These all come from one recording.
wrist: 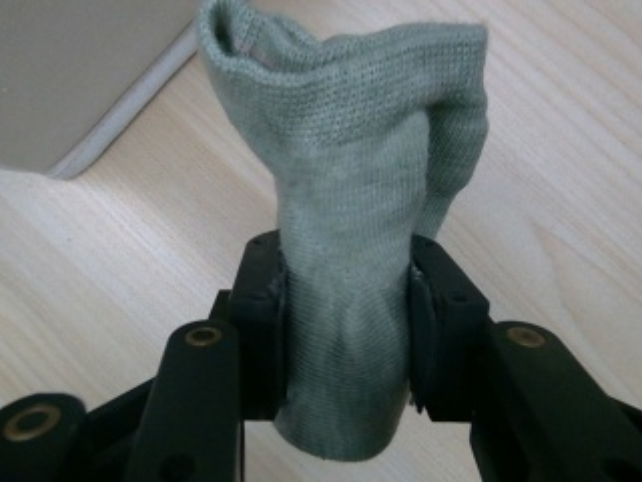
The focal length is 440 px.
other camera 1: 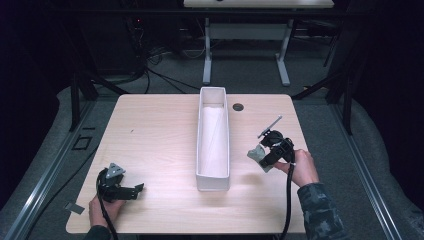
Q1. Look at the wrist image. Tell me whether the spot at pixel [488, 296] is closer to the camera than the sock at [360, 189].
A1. no

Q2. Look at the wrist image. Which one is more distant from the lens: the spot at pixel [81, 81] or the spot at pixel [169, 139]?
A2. the spot at pixel [169, 139]

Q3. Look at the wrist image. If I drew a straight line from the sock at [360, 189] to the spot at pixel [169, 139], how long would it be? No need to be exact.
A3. roughly 0.14 m

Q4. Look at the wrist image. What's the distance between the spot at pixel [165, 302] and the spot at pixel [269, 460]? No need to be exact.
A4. roughly 0.08 m

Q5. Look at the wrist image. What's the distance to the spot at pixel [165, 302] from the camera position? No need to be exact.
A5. roughly 0.19 m

